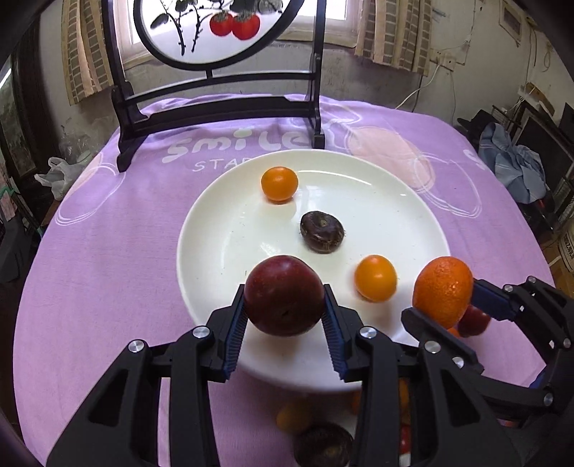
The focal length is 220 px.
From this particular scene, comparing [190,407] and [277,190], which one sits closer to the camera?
[190,407]

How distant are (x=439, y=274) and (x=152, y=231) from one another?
26.5 centimetres

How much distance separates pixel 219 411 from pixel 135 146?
43.5 centimetres

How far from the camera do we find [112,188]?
0.865ft

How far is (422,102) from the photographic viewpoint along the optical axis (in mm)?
803

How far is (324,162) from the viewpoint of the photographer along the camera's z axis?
258mm

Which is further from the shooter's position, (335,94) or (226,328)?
(335,94)

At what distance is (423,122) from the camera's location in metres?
0.40

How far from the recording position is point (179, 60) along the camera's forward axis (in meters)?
0.25

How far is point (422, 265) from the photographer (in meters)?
0.19

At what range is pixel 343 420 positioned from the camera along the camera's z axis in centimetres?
12.1

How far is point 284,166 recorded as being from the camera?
255 mm

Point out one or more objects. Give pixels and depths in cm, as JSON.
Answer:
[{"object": "dark red plum", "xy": [283, 295], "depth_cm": 9.5}, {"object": "dark brown fruit", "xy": [322, 232], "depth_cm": 19.3}, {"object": "purple cloth", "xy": [100, 252], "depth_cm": 19.6}, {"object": "white plate", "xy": [222, 230], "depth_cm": 21.4}, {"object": "round painted screen", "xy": [219, 104], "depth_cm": 31.6}]

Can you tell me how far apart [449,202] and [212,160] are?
0.35 meters

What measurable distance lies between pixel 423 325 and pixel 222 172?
0.877 feet

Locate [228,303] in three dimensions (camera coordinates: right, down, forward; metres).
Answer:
(-0.045, 0.055, 0.172)

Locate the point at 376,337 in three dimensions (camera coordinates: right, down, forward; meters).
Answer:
(0.035, 0.038, 0.072)

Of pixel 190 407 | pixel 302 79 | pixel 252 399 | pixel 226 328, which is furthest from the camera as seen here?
pixel 302 79
